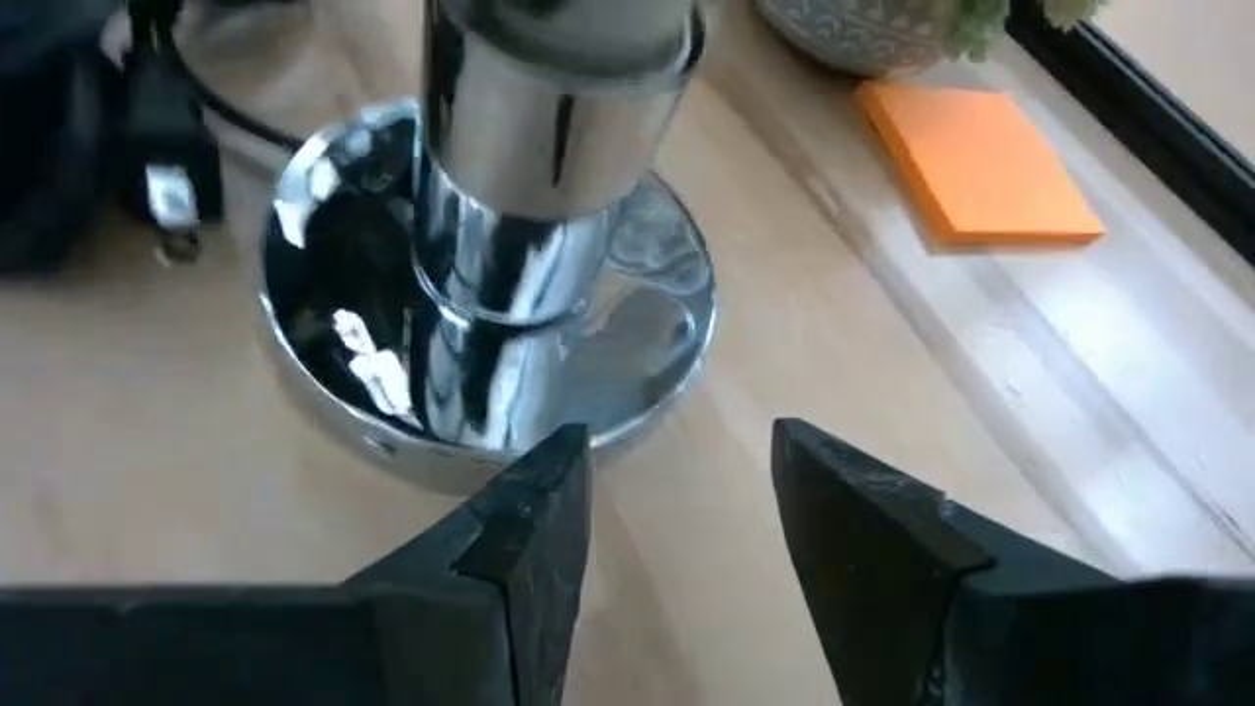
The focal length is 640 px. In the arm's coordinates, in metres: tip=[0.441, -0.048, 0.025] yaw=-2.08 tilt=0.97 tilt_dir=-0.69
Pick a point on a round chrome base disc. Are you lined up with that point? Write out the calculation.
Round chrome base disc: pixel (346, 301)
Going straight down, the gripper lands at: (637, 522)
Gap right in the image ≈ -0.064 m
Gap up in the image ≈ 0.033 m
Image right, in the arm's axes = (cos(yaw), sin(yaw)) = (cos(-2.08), sin(-2.08)) = (-0.487, -0.873)
Image up, in the arm's axes = (-sin(yaw), cos(yaw)) = (0.873, -0.487)
Move = gap right × image right + gap up × image up = -0.064 × (-0.487, -0.873) + 0.033 × (0.873, -0.487) = (0.060, 0.040) m
Target = tip + move = (0.441, -0.048) + (0.060, 0.040) = (0.501, -0.008) m
Length of the move = √(0.060² + 0.040²) = 0.072 m
Lined up (within 0.02 m)? 0.072 ≥ 0.02, so no
